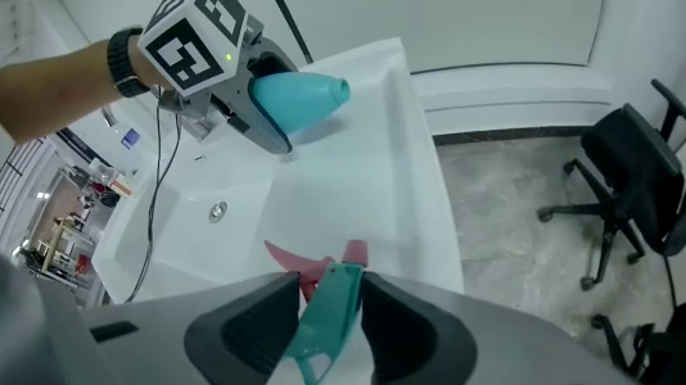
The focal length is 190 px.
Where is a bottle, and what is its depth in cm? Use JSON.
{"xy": [297, 99], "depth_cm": 18.9}
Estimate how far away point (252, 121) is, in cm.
18.4
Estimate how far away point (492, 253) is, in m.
0.740
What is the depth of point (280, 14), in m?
0.800
